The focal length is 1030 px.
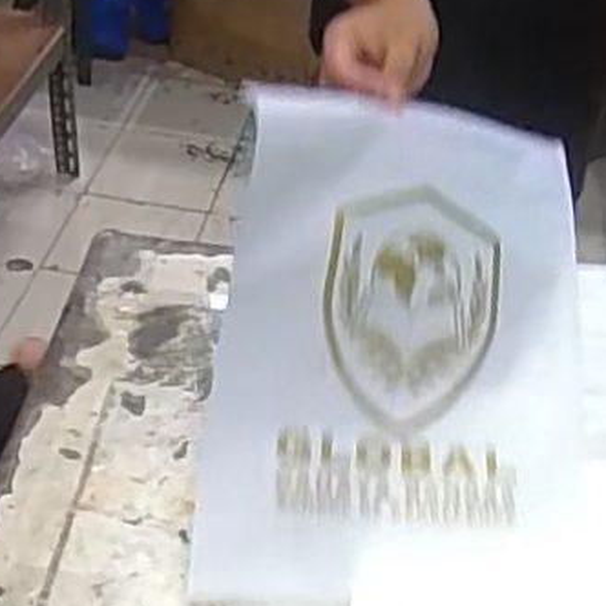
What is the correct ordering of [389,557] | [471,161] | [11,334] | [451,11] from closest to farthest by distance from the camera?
[389,557] < [471,161] < [451,11] < [11,334]

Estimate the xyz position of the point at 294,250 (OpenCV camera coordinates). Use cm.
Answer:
(-0.6, -3.4, 68.5)

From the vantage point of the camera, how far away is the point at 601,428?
0.740m

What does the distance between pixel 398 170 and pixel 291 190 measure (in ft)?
0.249

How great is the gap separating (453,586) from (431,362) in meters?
0.154

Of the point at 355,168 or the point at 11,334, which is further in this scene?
the point at 11,334

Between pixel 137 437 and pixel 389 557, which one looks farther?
pixel 137 437

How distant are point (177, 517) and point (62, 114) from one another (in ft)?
5.911

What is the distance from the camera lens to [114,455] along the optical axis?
2.412 ft

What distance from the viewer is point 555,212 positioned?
766mm

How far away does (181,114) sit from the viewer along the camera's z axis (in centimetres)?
261.3

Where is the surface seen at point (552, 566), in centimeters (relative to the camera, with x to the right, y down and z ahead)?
(16.3, 17.2, 66.9)

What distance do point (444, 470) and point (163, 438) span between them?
0.207m

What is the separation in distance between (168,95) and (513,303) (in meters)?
2.067

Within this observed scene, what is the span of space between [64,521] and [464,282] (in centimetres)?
32.0

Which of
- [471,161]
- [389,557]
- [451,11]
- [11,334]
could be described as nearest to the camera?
[389,557]

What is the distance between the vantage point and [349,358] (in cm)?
70.4

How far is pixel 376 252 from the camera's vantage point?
0.700 m

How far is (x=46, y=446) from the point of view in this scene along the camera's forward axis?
73.3cm

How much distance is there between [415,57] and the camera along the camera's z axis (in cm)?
75.1

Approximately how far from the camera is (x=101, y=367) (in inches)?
31.50

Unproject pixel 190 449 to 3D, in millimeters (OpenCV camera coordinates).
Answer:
(-81, 106, 736)
